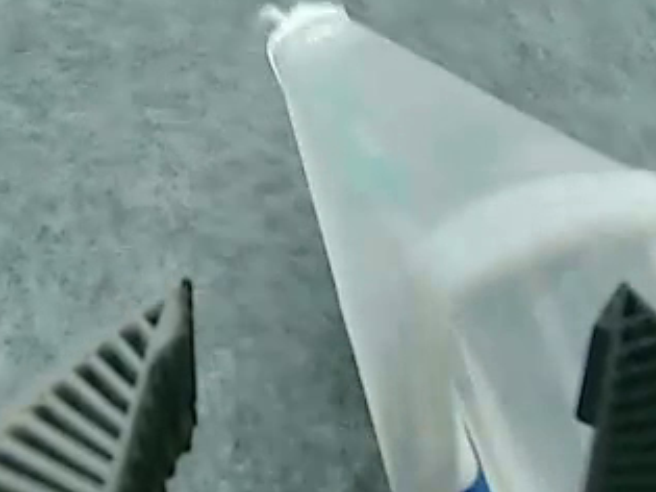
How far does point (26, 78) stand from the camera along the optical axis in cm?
28.6

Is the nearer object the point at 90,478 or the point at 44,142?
the point at 90,478

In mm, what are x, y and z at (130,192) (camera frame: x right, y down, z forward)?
(-60, -16, 285)

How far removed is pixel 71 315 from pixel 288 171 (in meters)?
0.080

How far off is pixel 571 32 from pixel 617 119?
0.035m

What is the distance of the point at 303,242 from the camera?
29.2cm

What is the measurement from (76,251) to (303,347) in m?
0.074

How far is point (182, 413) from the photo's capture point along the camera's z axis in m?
0.121

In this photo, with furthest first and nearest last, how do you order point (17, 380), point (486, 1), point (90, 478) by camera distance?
1. point (486, 1)
2. point (17, 380)
3. point (90, 478)

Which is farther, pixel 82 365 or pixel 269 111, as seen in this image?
pixel 269 111

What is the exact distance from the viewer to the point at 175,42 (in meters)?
0.299

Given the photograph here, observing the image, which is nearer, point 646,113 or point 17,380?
point 17,380

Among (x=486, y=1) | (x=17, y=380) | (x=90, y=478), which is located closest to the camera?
(x=90, y=478)

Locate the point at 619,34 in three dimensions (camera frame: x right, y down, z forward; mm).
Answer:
(103, -75, 334)

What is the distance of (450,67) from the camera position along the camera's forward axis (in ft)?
1.039

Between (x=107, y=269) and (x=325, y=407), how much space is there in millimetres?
77

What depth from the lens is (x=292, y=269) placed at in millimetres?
289

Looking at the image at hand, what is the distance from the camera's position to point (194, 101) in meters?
0.296

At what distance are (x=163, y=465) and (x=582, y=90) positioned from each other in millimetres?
252

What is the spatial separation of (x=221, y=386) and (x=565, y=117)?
147mm

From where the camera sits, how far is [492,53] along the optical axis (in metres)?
0.322

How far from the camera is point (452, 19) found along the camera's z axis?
32.2 centimetres

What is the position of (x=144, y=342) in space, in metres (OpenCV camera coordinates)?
(-0.023, 0.012, 0.118)
